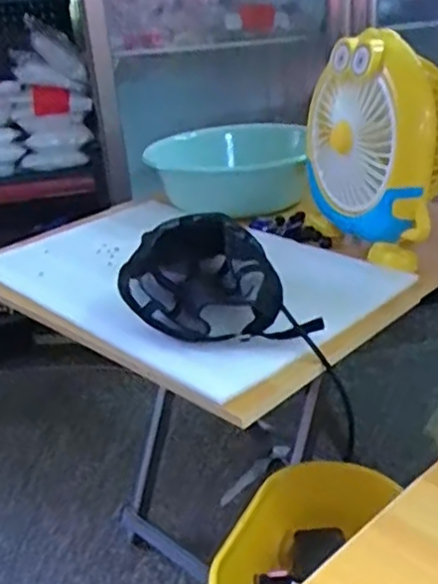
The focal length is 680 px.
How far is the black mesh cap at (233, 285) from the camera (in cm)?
75.2
